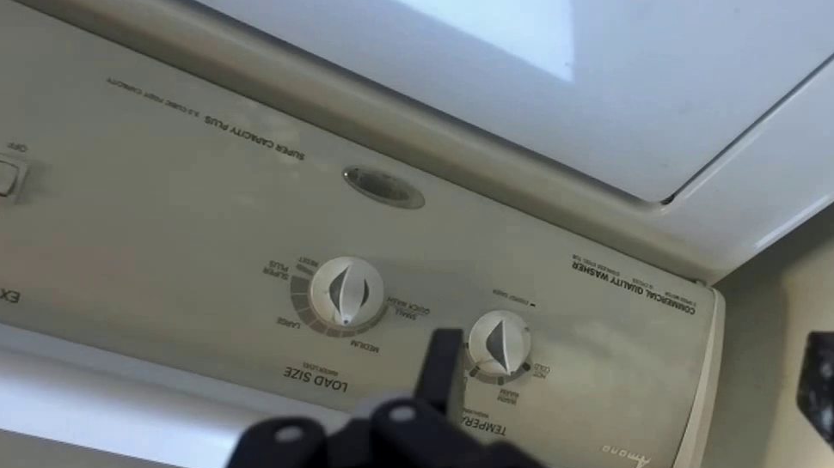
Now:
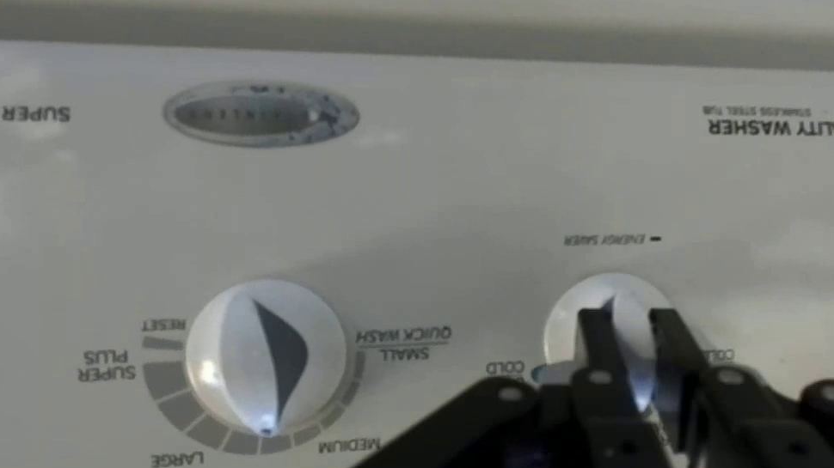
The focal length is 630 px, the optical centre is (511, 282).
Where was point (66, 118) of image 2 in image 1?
[302, 158]
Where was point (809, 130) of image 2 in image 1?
[616, 282]
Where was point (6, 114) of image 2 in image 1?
[277, 147]
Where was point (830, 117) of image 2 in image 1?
[627, 279]
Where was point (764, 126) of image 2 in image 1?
[597, 273]
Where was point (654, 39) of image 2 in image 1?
[564, 214]
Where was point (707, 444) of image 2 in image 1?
on the gripper
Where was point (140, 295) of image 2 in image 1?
[303, 245]
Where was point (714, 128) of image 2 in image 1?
[574, 265]
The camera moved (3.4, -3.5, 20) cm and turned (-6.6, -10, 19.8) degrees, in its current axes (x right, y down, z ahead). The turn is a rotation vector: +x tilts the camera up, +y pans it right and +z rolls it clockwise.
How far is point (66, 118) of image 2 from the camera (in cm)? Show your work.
In image 1: (302, 158)
Lens distortion: small
Without the rotation = (302, 158) rotated by (6.6, 10, -19.8) degrees = (373, 148)
Parallax in x = 373 − 66 = 307 px
Pixels from centre = 373 − 511 = -138 px
Depth = (focal length × move right − pixels from centre × move ahead) ÷ parallax = (630 × 3.4 − (-138) × 20) ÷ 307 = (2142 − (-2760)) ÷ 307 = 4902 ÷ 307 = 16.0 cm
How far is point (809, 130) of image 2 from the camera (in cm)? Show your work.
In image 1: (616, 282)
Lens distortion: small
Without the rotation = (616, 282) rotated by (6.6, 10, -19.8) degrees = (714, 151)
Parallax in x = 714 − 809 = -95 px
Pixels from centre = 714 − 511 = 203 px
Depth = (focal length × move right − pixels from centre × move ahead) ÷ parallax = (630 × 3.4 − 203 × 20) ÷ (-95) = (2142 − 4060) ÷ (-95) = -1918 ÷ (-95) = 20.2 cm
